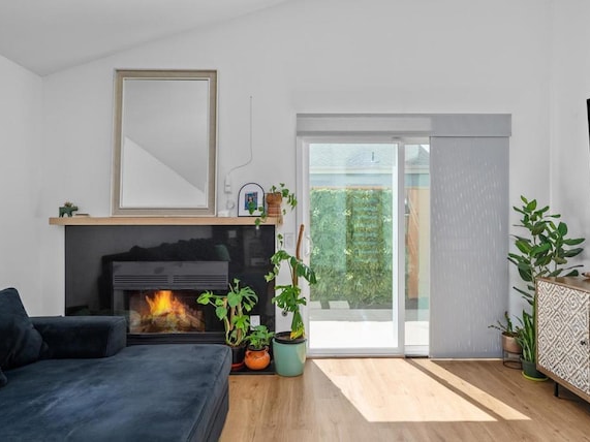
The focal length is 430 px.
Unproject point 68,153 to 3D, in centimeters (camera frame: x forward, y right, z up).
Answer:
(362, -188, 56)

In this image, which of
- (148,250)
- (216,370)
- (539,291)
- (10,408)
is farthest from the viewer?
(148,250)

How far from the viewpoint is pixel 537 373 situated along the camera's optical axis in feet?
10.3

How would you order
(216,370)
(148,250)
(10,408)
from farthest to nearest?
(148,250) → (216,370) → (10,408)

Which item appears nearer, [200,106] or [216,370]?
[216,370]

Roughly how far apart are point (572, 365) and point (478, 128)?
76.8 inches

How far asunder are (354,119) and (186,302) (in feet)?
6.89

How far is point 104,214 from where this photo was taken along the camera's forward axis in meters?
3.62

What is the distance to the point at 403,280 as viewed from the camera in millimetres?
3725

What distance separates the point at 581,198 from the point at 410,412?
2.11m

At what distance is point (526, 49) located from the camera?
363cm

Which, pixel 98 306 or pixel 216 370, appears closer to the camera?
pixel 216 370

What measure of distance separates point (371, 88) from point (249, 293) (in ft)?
6.55

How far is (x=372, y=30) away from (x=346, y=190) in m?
1.37

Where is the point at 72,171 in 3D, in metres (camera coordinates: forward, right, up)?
(3.62, -1.84, 0.41)

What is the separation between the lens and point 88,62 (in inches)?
143

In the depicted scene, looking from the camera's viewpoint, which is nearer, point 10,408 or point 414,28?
point 10,408

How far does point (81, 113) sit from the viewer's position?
3630mm

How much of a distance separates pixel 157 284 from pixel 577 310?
3.00 m

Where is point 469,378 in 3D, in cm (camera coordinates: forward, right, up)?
(318, 130, -117)

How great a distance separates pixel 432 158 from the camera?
143 inches

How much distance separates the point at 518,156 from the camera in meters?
3.63

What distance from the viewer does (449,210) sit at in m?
3.64
